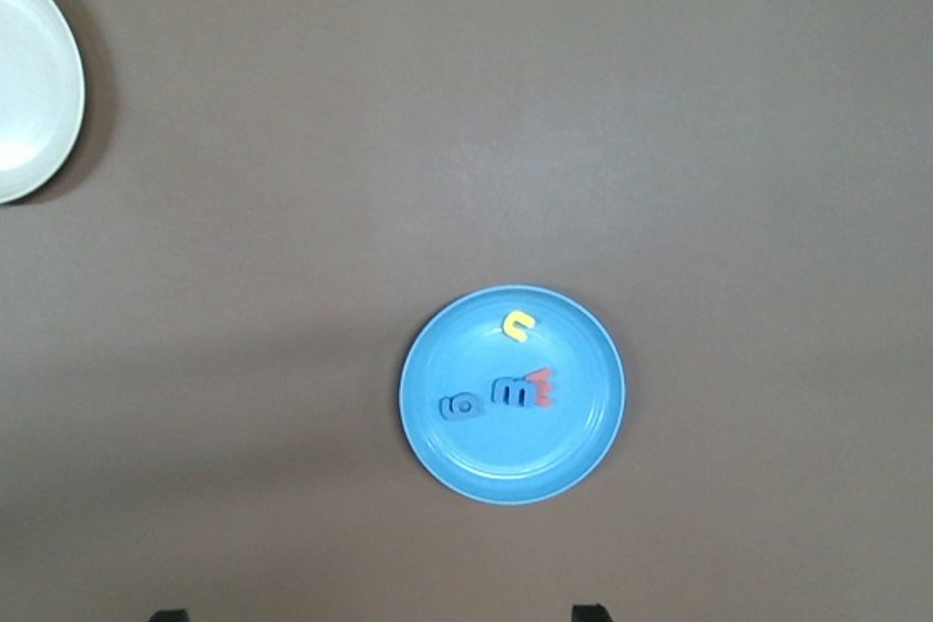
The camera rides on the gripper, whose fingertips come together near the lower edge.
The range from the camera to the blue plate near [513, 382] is 58.4cm.
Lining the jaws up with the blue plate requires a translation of 9.4cm to the right and 0.9cm up.
